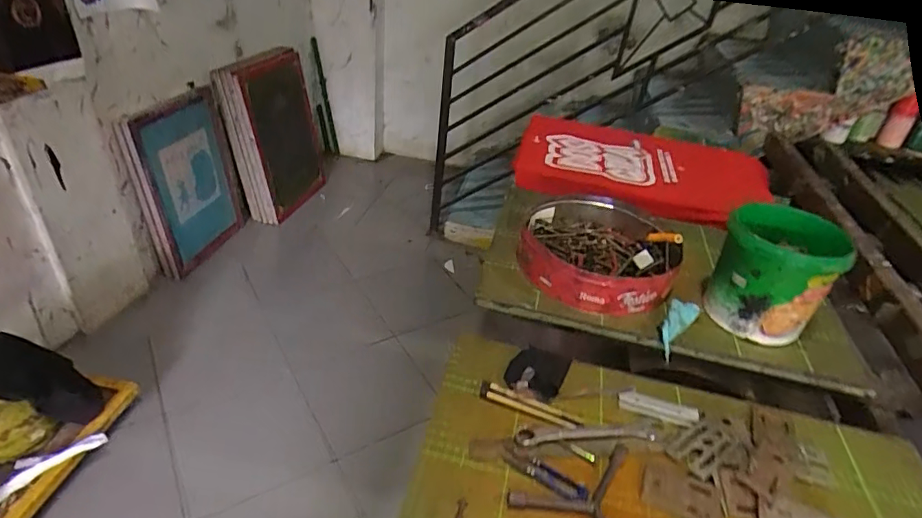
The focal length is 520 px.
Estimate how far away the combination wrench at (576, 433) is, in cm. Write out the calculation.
Opposite edges: (514, 438), (655, 431)
Physical span across the line of sight ≈ 16.8 cm
Span in the image = √((655 - 514)² + (438 - 431)²) = 141 px
Distance = focal length × physical span / span in the image = 520 × 16.8 / 141 = 62.0 cm
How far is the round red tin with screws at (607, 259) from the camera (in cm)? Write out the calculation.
Opposite edges: (515, 253), (683, 253)
Physical span across the line of sight ≈ 28.7 cm
Span in the image = 683 - 515 = 168 px
Distance = focal length × physical span / span in the image = 520 × 28.7 / 168 = 88.8 cm
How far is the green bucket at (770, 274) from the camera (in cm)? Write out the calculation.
Opposite edges: (801, 210), (756, 343)
Physical span across the line of sight ≈ 21.3 cm
Span in the image = √((801 - 756)² + (343 - 210)²) = 140 px
Distance = focal length × physical span / span in the image = 520 × 21.3 / 140 = 79.1 cm
